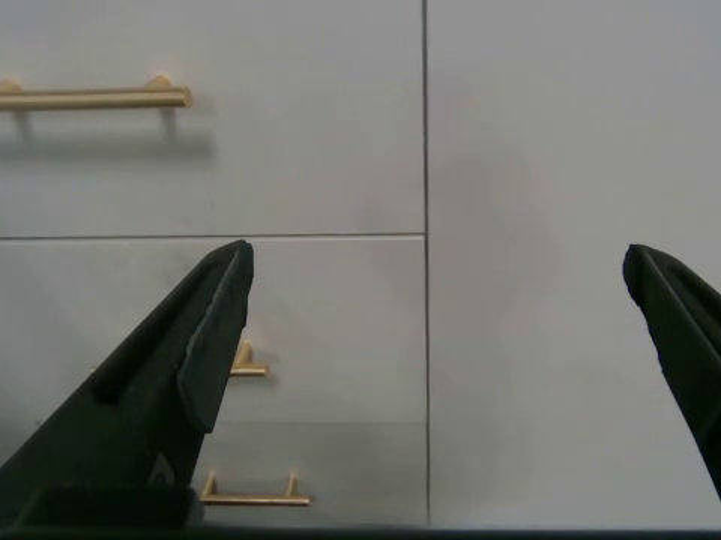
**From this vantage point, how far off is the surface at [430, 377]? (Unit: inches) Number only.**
18

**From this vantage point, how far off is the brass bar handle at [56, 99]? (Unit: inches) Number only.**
11

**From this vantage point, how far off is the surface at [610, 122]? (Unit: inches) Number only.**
11

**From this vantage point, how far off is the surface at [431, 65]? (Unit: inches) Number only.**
10

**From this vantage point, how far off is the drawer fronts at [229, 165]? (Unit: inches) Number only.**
12

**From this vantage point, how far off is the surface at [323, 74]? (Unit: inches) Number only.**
11

